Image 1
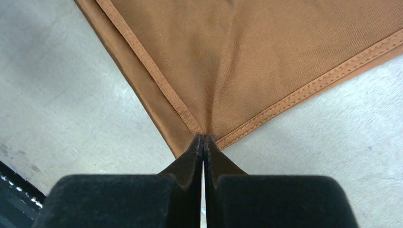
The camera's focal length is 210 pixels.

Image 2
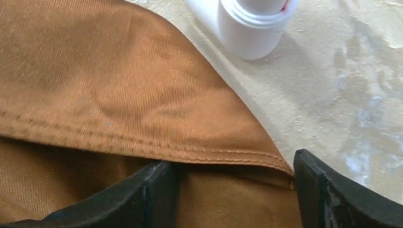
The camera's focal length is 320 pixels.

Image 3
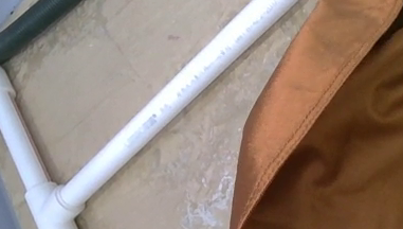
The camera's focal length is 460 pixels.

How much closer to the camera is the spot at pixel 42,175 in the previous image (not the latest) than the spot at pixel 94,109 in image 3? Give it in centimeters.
35.9 centimetres.

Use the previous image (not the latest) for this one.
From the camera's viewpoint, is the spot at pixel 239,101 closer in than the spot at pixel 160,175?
No.

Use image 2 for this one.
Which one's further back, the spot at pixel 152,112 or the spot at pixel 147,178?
The spot at pixel 152,112.

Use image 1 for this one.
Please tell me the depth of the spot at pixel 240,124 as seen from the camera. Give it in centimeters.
15.8 centimetres.

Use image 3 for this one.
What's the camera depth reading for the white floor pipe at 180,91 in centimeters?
39.4 centimetres.

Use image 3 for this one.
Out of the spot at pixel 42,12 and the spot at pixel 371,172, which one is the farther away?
The spot at pixel 42,12.

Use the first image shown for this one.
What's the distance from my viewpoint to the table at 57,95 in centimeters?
17.5 centimetres.

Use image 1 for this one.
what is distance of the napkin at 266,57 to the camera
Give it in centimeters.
14.3 centimetres.

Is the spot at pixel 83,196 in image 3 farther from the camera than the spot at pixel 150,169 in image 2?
Yes.

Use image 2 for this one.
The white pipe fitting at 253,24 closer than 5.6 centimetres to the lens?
No.

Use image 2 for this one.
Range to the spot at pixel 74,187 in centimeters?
13.3 centimetres.

